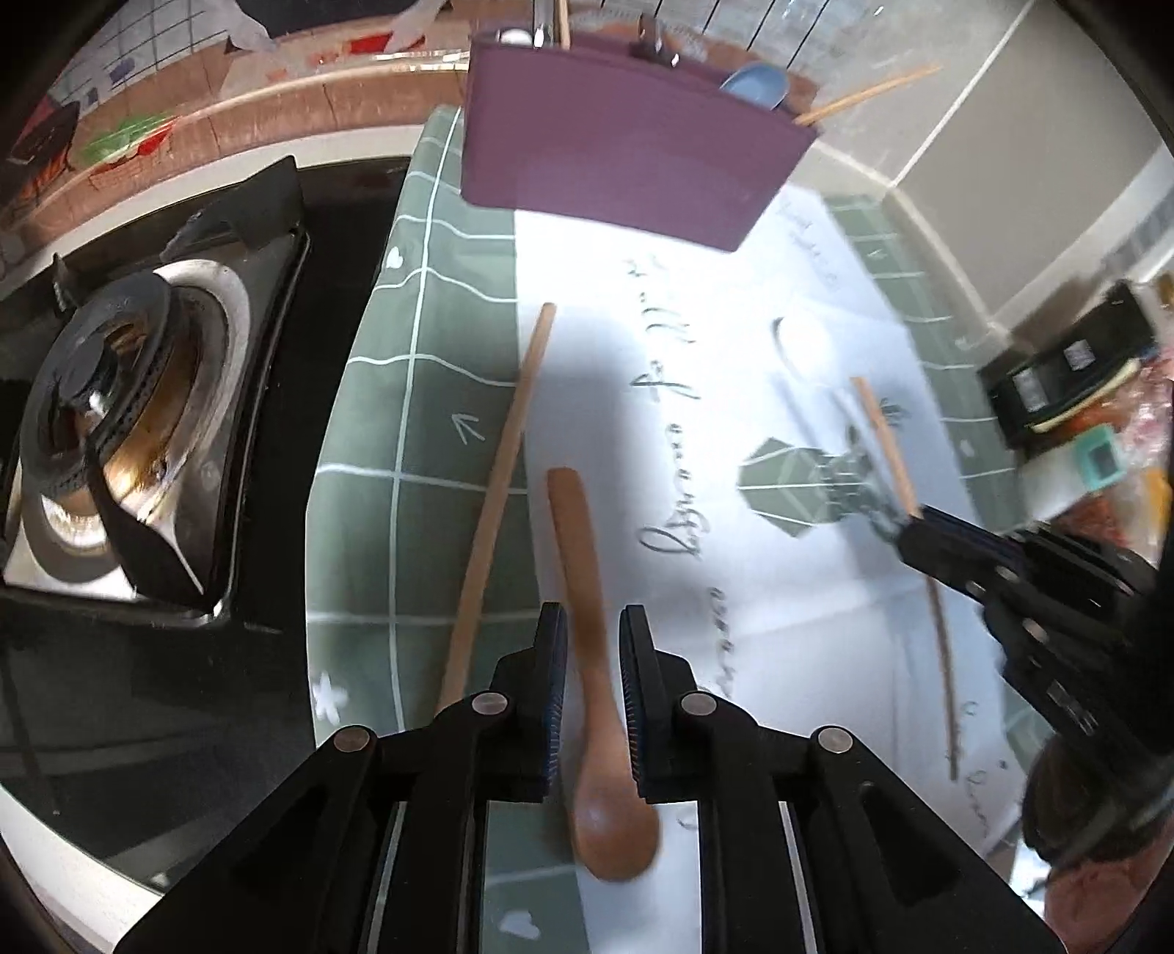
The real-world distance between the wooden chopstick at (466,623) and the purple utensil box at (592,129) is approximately 9 inches.
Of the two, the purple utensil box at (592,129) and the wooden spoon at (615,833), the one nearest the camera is the wooden spoon.
